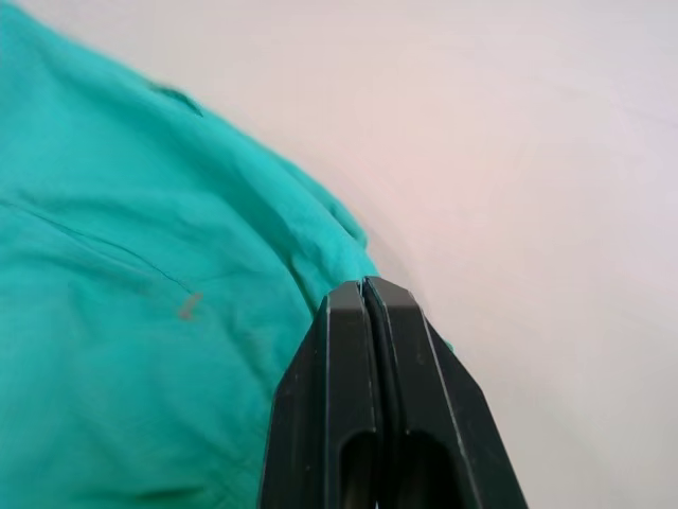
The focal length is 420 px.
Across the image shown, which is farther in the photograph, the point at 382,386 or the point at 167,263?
the point at 167,263

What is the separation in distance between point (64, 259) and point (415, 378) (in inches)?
5.80

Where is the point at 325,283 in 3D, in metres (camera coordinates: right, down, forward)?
(-0.004, 0.010, 0.134)

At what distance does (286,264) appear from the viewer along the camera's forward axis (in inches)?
5.69

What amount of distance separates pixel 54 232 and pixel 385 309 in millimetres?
146

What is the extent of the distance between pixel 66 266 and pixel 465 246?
0.517 feet

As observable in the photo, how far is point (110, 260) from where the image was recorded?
0.152 m

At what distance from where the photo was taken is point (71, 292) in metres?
0.148

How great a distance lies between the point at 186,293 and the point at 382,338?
0.098m

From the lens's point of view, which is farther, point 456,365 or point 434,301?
point 434,301

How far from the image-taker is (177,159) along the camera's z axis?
16.8cm

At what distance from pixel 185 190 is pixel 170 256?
2.8 centimetres

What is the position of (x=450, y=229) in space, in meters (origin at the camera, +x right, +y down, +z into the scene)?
(0.049, -0.009, 0.183)

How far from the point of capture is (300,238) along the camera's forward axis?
0.142m

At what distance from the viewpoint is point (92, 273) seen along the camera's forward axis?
0.151 metres

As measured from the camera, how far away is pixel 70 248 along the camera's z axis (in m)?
0.154

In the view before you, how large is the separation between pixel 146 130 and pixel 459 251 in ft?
0.465

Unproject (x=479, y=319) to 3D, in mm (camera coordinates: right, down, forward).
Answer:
(53, 26, 155)

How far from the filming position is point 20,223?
0.521ft

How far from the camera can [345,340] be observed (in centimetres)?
6.8
